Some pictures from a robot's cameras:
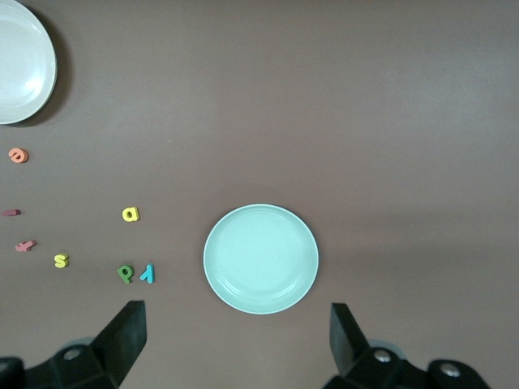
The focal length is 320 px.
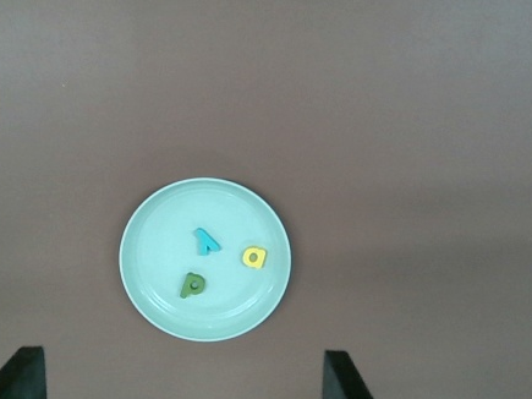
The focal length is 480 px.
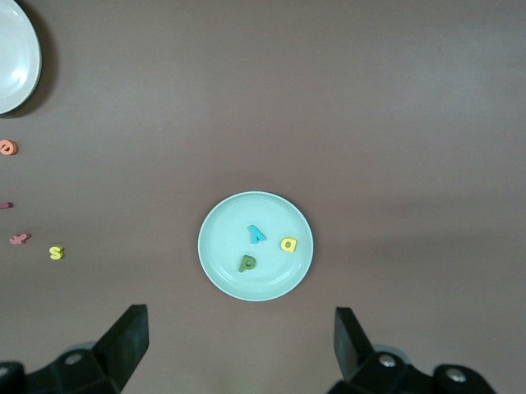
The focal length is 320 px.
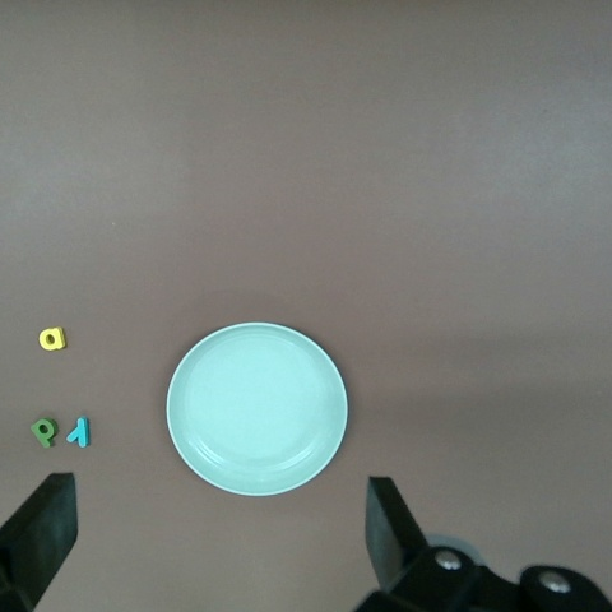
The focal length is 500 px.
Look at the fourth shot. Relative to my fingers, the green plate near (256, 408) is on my right.
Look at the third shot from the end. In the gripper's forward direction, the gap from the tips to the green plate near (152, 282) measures 16 inches.
